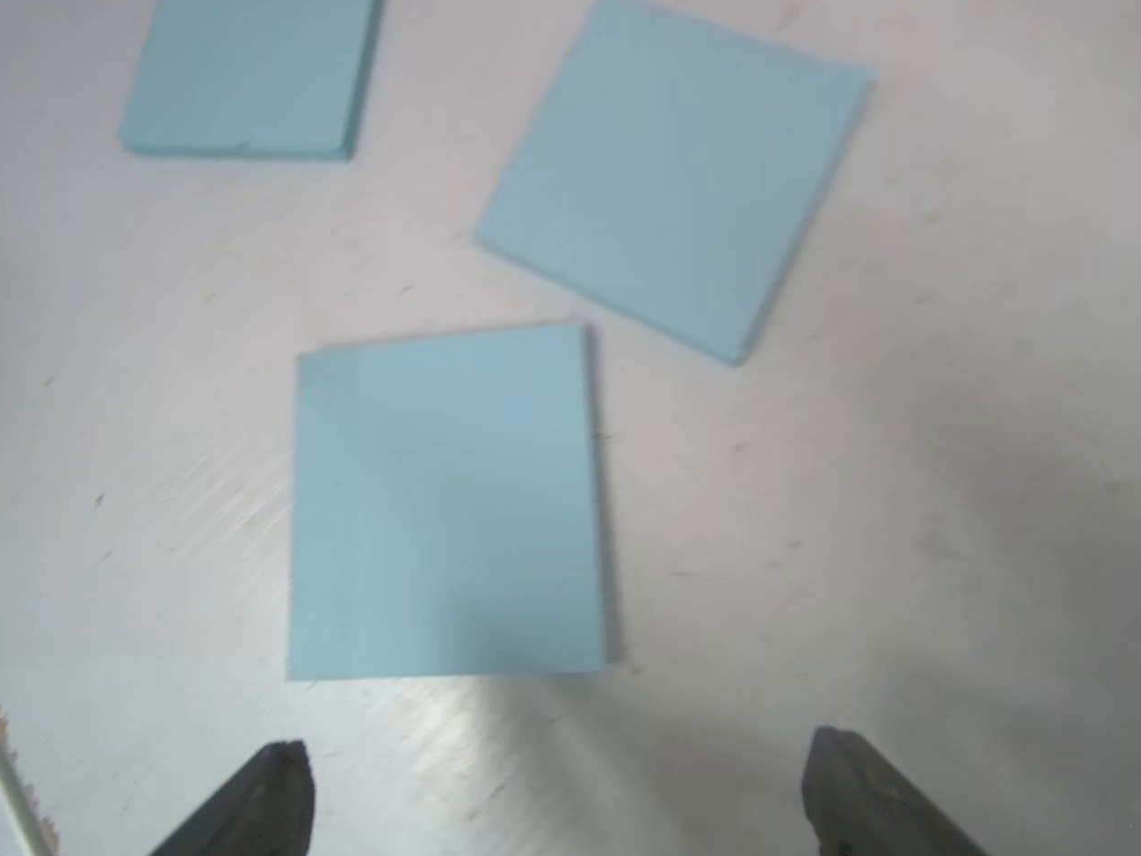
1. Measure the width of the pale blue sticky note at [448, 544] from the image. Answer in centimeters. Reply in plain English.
About 7.7 centimetres, judging by the image.
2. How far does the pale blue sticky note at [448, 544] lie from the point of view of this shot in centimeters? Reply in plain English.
I'd estimate 14.9 centimetres.
